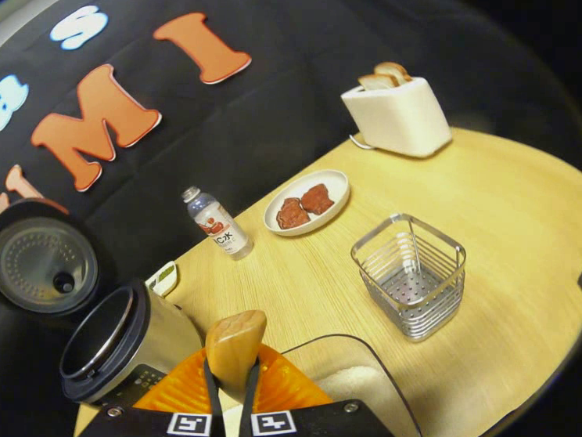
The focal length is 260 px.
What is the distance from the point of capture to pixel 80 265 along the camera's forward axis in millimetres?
307

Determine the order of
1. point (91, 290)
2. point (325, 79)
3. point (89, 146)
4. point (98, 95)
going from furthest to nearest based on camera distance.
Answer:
point (325, 79), point (89, 146), point (98, 95), point (91, 290)

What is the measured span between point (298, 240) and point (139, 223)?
1.725 ft

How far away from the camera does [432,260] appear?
0.276 m

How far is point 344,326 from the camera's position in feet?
0.913

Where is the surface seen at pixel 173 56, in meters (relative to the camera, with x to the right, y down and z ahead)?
(-0.283, -0.525, 0.499)

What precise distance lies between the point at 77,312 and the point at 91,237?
0.179m

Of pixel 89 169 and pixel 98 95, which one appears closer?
pixel 98 95

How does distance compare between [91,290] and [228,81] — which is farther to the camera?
[228,81]

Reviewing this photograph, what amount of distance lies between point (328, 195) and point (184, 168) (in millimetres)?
414

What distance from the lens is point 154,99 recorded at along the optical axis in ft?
1.769

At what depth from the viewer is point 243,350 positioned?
0.095m

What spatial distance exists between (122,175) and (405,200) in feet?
2.367

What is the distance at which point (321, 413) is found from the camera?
59 millimetres

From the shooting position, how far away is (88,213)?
0.605m

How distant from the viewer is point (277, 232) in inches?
19.91

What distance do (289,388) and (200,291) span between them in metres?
0.485

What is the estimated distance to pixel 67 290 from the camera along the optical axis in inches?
11.38

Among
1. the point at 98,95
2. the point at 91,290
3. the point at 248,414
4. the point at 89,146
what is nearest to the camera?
the point at 248,414

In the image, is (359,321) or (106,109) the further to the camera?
(106,109)

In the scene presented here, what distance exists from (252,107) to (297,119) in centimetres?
14.0

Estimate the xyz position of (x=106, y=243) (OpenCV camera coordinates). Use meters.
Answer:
(-0.615, 0.092, 0.670)

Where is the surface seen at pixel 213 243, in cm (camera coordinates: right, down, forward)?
(-22.0, 8.0, 68.8)
